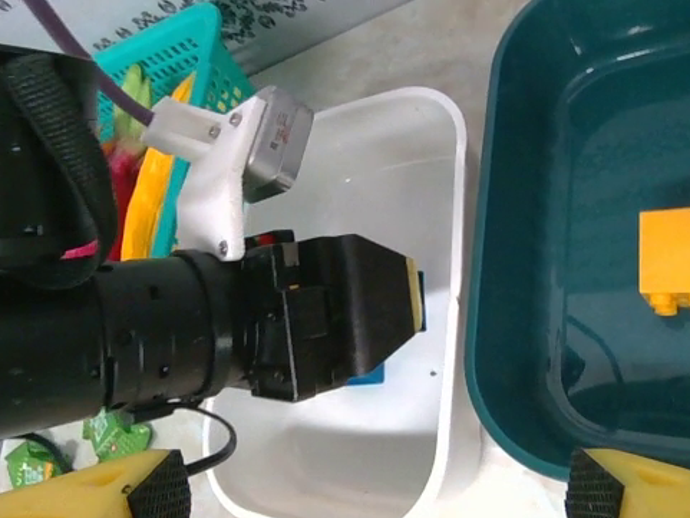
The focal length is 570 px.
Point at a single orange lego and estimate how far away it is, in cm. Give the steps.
Position in the image: (680, 256)
Endpoints: (681, 208), (681, 309)
Span in pixels = 309 − 208 = 101 px
Physical span ≈ 4.7 cm
Distance from the camera = focal length × physical span ÷ span in pixels = 570 × 4.7 ÷ 101 = 26.5 cm
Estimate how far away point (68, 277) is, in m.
0.169
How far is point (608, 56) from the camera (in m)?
0.319
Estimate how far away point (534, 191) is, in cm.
31.2
